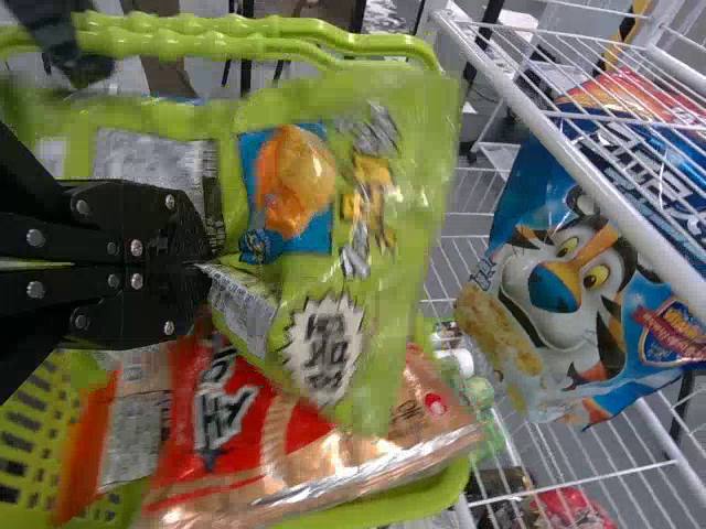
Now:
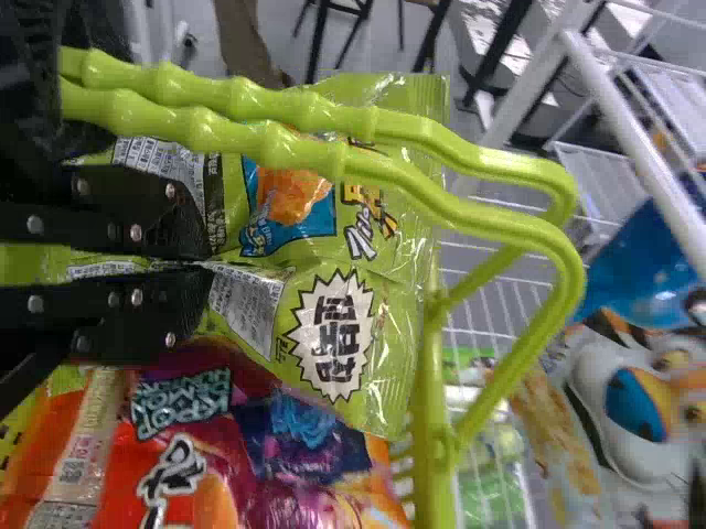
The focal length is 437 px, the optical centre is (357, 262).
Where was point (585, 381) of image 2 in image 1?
[513, 285]
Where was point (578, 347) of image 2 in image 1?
[503, 262]
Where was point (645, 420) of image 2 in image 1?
[560, 298]
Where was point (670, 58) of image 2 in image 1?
[560, 57]
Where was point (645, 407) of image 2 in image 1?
[558, 288]
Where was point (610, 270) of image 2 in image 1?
[515, 196]
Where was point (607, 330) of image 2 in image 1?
[521, 241]
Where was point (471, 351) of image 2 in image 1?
[434, 318]
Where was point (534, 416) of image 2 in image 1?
[482, 330]
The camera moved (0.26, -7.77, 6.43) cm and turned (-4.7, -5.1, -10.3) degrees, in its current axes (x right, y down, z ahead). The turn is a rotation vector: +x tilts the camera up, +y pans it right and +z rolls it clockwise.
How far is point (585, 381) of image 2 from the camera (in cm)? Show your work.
Match in image 1: (513, 285)
Lens distortion: small
With the camera's turn undone = (513, 285) rotated by (4.7, 5.1, 10.3) degrees = (554, 281)
Disparity in y = 281 - 381 = -100 px
Pixels from centre = 281 - 262 = 19 px
Depth = (focal length × move down - pixels from centre × move ahead) / disparity = (437 × (-7.77) - 19 × 6.43) / (-100) = (-3395.49 - 122.17) / (-100) = -3517.66 / (-100) = 35.2 cm
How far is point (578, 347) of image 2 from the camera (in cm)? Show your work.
Match in image 1: (503, 262)
Lens distortion: small
With the camera's turn undone = (503, 262) rotated by (4.7, 5.1, 10.3) degrees = (548, 256)
Disparity in y = 256 - 347 = -91 px
Pixels from centre = 256 - 262 = -6 px
Depth = (focal length × move down - pixels from centre × move ahead) / disparity = (437 × (-7.77) - (-6) × 6.43) / (-91) = (-3395.49 - (-38.58)) / (-91) = -3356.91 / (-91) = 36.9 cm
